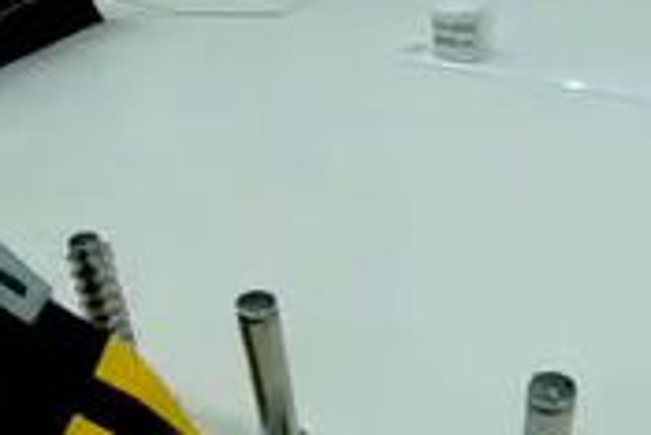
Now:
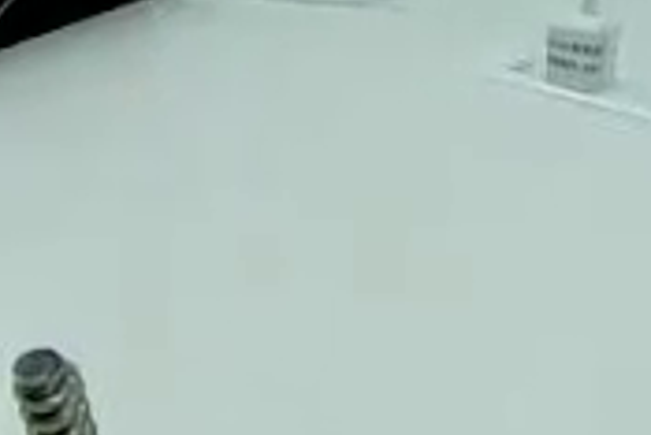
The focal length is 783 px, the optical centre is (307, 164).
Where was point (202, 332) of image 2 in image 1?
[180, 253]
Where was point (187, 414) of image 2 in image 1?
[176, 301]
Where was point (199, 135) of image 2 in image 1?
[159, 126]
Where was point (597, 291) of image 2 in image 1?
[467, 199]
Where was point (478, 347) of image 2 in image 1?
[378, 240]
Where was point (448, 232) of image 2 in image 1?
[356, 172]
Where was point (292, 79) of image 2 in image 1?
[229, 78]
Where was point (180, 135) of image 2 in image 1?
[144, 128]
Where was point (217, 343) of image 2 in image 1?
[192, 258]
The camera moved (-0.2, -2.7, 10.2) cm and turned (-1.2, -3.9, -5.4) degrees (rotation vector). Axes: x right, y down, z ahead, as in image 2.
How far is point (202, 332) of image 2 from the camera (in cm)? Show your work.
Match in image 1: (180, 253)
Lens distortion: small
Corrected for the turn = (180, 253) rotated by (1.2, 3.9, 5.4) degrees = (227, 226)
Disparity in y = 226 - 332 = -106 px
Pixels from centre = 226 - 164 = 62 px
Depth = (focal length · move down - pixels from centre · move ahead) / disparity = (783 · (-2.7) - 62 · 10.2) / (-106) = (-2114.1 - 632.4) / (-106) = -2746.5 / (-106) = 25.9 cm
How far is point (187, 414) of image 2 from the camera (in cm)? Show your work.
Match in image 1: (176, 301)
Lens distortion: too large to triangulate
Depth by eye ≈ 21.9 cm
